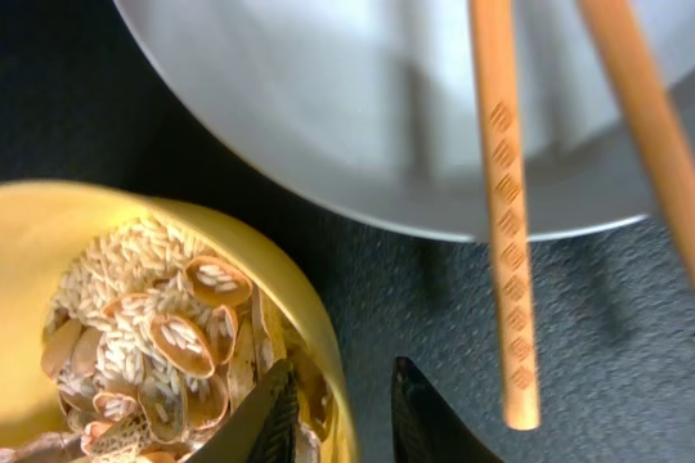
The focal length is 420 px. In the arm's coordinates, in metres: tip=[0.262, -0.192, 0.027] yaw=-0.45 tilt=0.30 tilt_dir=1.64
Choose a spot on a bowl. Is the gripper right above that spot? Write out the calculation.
Bowl: pixel (16, 226)
Where the gripper would land: (360, 322)
Gap right in the picture ≈ -0.079 m
Gap up in the picture ≈ 0.033 m
Picture right, in the arm's axes = (cos(yaw), sin(yaw)) = (cos(-0.45), sin(-0.45)) = (0.900, -0.435)
Picture up, in the arm's axes = (-sin(yaw), cos(yaw)) = (0.435, 0.900)
Move = gap right × picture right + gap up × picture up = -0.079 × (0.900, -0.435) + 0.033 × (0.435, 0.900) = (-0.057, 0.064) m
Goal = tip + move = (0.262, -0.192) + (-0.057, 0.064) = (0.205, -0.128) m
Length of the move = √((-0.057)² + 0.064²) = 0.086 m
Lined up (within 0.02 m)? 0.086 ≥ 0.02, so no
